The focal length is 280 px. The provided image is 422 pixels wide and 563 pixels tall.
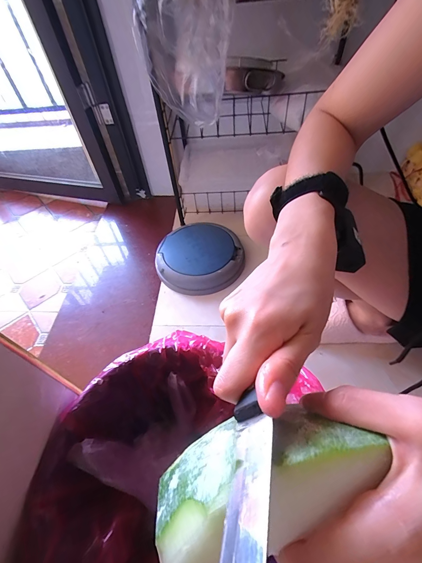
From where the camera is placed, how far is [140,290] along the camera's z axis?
72.4cm

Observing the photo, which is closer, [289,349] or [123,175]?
[289,349]

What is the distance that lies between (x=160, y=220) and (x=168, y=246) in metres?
0.240

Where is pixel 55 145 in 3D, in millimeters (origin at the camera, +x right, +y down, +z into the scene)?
(-754, -661, 1357)

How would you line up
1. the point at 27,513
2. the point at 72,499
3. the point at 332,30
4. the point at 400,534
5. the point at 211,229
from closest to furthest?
the point at 400,534 < the point at 27,513 < the point at 72,499 < the point at 332,30 < the point at 211,229

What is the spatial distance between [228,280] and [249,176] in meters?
0.291

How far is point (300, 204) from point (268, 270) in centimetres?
8.5

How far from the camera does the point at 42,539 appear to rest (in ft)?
0.732

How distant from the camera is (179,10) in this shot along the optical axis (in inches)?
17.65

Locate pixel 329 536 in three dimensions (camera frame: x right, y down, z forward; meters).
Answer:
(0.052, 0.112, 0.123)

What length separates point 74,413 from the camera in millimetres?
285

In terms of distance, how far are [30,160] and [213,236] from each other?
0.822 meters

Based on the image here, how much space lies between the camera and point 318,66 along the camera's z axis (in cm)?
59.7

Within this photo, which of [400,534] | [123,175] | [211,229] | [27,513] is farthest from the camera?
[123,175]

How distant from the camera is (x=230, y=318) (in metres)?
0.173

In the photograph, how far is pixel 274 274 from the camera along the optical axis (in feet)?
0.621

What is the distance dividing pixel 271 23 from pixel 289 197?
2.148 ft

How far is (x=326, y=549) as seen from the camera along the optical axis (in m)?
0.121

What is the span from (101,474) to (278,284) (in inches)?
9.94

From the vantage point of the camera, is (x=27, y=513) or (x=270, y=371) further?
(x=27, y=513)

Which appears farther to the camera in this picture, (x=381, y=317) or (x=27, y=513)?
(x=381, y=317)

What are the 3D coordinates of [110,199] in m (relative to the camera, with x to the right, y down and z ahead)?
(-0.343, -0.279, 0.956)

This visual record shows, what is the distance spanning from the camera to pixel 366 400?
0.138m
